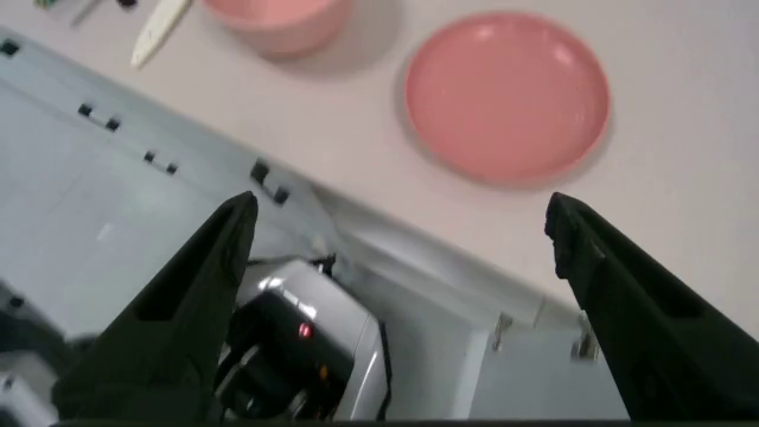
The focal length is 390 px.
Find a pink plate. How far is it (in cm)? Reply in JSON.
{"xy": [506, 89], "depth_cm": 34.7}
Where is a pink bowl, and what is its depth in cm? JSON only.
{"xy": [288, 27], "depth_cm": 30.6}
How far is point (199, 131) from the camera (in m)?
0.38
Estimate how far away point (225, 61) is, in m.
0.39
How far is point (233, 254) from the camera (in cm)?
10.1
